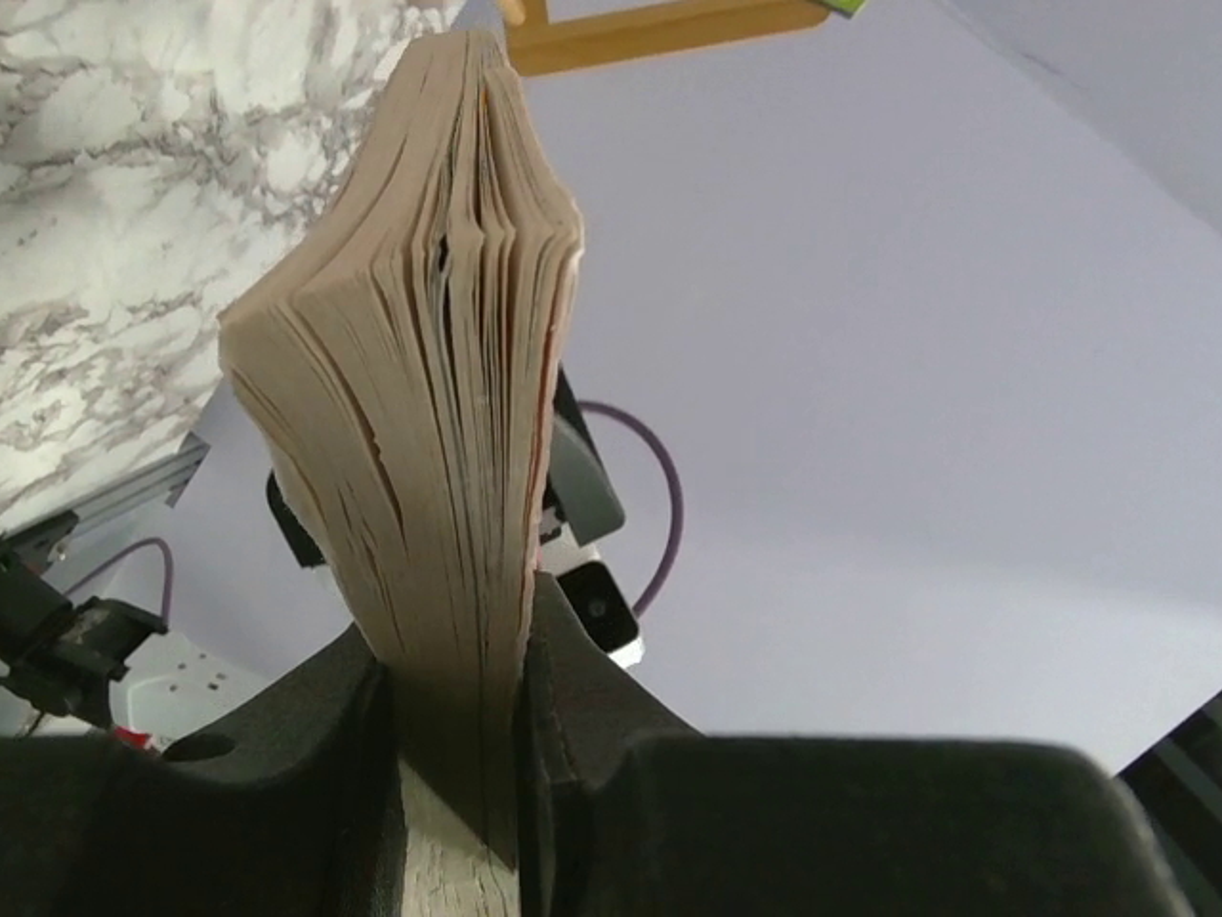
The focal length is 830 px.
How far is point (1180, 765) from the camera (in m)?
2.021
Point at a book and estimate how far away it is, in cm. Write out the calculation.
Position in the image: (392, 339)
Endpoints: (258, 426), (546, 459)
Size in pixels = √((546 - 258)² + (459 - 426)²) = 290 px
Actual size ≈ 3.0 cm
Distance from the camera = focal length · actual size / size in pixels = 830 · 3.0 / 290 = 8.6 cm
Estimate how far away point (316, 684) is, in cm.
8.6
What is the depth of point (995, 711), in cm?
82.2
